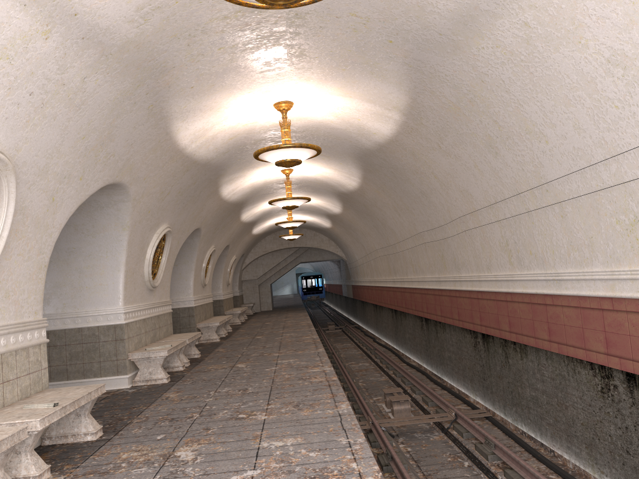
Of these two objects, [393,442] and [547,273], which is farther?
[393,442]

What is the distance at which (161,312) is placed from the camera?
35.6 ft

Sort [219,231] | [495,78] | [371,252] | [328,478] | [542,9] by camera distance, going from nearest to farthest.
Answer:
[328,478], [542,9], [495,78], [219,231], [371,252]

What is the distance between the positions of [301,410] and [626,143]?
158 inches

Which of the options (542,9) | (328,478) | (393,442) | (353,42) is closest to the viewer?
(328,478)

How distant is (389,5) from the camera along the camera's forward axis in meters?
5.14

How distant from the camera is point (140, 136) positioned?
265 inches

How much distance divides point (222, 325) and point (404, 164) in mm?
8493

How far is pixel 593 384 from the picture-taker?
583 cm

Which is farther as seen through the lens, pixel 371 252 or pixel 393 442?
pixel 371 252

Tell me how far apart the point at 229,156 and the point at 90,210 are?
2.98 m

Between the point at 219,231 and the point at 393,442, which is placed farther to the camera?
the point at 219,231

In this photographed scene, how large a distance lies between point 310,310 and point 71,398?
3878 centimetres

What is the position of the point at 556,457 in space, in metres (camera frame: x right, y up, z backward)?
(2.86, -2.64, -6.69)

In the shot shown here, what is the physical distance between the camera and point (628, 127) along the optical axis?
4.31 meters

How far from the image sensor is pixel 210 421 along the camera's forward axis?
19.0ft

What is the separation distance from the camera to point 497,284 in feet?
26.3

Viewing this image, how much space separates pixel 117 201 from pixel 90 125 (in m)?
2.42

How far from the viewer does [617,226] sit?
4.91m

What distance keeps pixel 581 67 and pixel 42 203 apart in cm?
502

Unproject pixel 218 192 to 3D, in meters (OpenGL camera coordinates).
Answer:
(-2.22, 1.04, -12.21)

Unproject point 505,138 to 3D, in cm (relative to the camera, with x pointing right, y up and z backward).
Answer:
(207, 112, -616)

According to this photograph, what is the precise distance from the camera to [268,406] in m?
6.27
